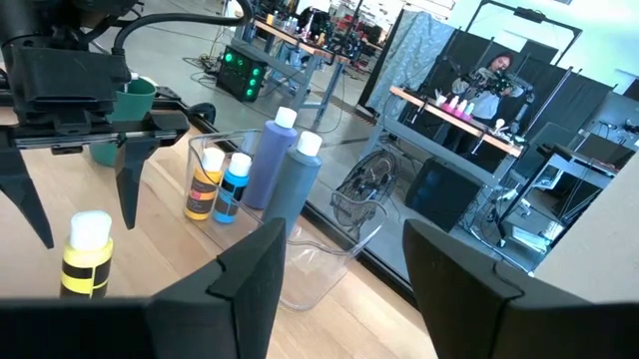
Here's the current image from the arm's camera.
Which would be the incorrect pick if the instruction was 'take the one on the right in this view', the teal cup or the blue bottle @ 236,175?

the teal cup

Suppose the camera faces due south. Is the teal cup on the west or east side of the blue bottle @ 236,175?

east

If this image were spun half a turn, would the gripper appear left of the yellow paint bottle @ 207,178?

yes

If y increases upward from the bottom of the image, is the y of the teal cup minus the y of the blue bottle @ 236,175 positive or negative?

positive

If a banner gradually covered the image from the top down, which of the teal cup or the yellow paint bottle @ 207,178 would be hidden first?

the teal cup

